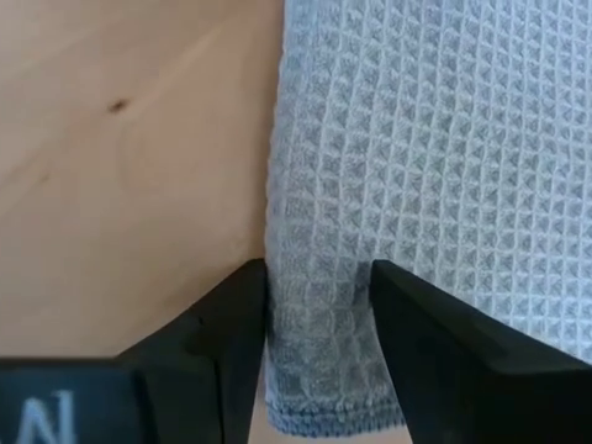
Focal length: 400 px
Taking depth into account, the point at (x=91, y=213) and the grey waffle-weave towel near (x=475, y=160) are 11 cm apart.
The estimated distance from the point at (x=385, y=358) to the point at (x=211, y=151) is 7 cm.
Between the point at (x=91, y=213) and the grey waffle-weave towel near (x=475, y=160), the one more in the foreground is the point at (x=91, y=213).
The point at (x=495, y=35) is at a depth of 13 cm.
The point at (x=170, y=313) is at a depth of 9 cm.
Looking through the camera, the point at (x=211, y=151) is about 10 cm away.
